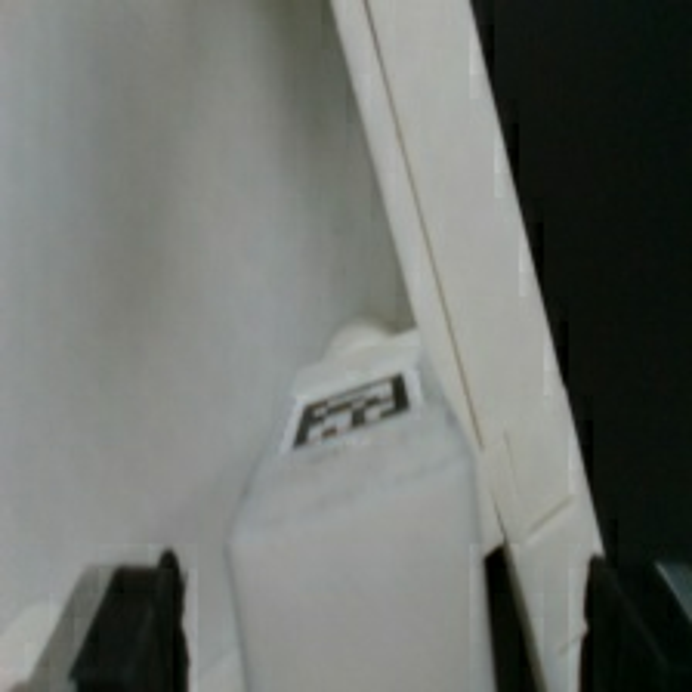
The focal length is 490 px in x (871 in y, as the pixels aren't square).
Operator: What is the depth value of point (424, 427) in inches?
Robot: approx. 2.7 inches
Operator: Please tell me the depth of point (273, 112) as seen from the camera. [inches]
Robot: approx. 5.5 inches
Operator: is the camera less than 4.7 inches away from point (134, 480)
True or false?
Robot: false
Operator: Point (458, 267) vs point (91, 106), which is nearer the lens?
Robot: point (458, 267)
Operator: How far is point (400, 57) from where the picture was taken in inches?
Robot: approx. 4.4 inches
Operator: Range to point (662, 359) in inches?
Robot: approx. 5.7 inches
